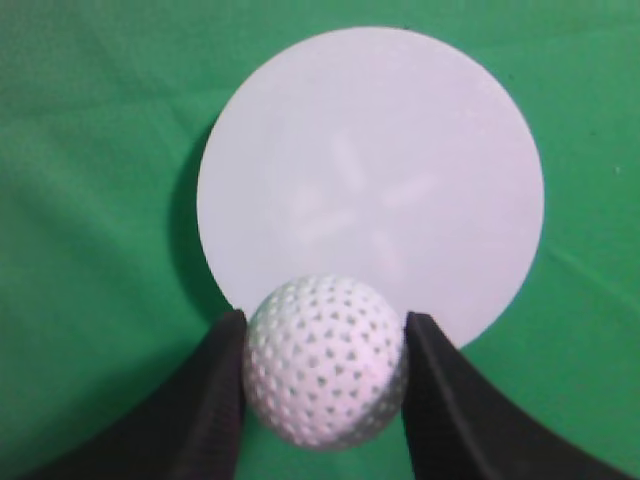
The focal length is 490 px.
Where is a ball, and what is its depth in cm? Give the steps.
Position in the image: (325, 363)
Endpoints: (325, 276), (325, 449)
Size in the image = 449 − 276 = 173 px
Actual size ≈ 3.6 cm
Depth = focal length × actual size / size in the image = 490 × 3.6 / 173 = 10.2 cm
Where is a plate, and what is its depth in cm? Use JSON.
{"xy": [401, 129], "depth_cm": 17.2}
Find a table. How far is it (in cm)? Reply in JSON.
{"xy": [81, 201], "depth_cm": 20.7}
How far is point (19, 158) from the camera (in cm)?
21.1
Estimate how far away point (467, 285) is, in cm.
17.6
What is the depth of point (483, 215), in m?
0.172
